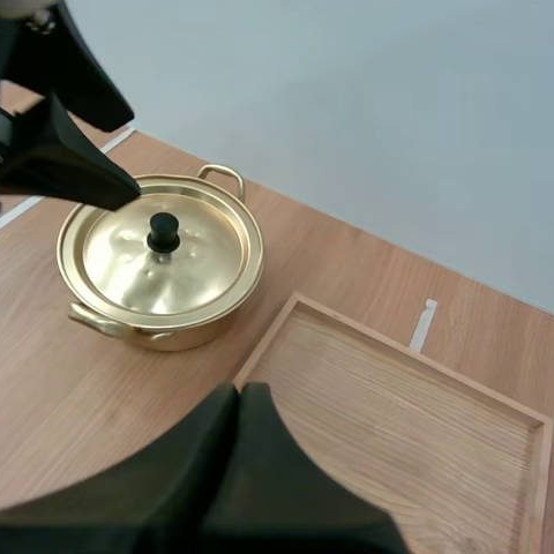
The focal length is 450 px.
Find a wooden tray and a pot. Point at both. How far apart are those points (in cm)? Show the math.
Wooden tray: pixel (426, 443), depth ≈ 37.6 cm
Pot: pixel (159, 270), depth ≈ 36.7 cm
Gap in the image plane ≈ 26.5 cm
Depth gap = 37.6 - 36.7 = 0.9 cm
Straight-line distance = √(gap in the image plane² + depth gap²) = √(26.5² + 0.9²) = 26.5 cm
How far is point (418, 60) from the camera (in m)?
0.38
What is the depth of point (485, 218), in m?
0.46
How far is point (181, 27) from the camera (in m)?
0.47
